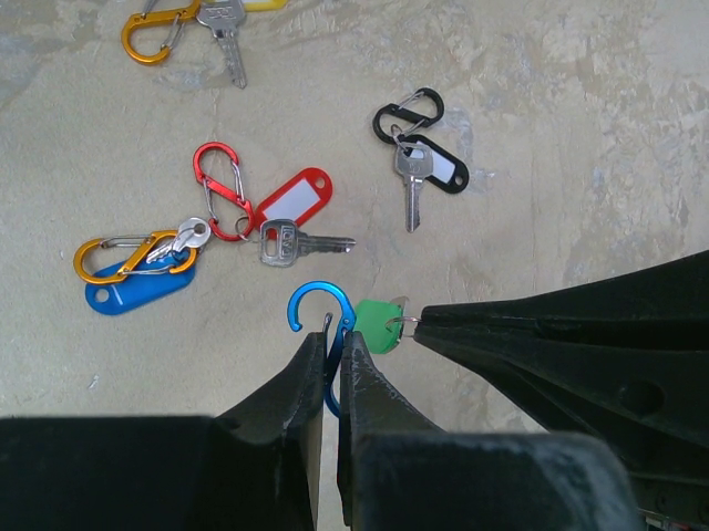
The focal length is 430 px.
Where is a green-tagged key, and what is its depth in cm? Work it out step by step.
Location: (380, 328)
Opposite edges: (381, 301), (381, 353)
Span in the image = 353 - 301 = 52 px
Real span ≈ 2.0 cm
Distance = focal length * real span / span in the image = 430 * 2.0 / 52 = 16.5 cm
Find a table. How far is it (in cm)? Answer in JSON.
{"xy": [577, 133], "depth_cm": 31.2}
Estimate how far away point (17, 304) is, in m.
0.185
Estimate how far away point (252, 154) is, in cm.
22.6
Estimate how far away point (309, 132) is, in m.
0.239
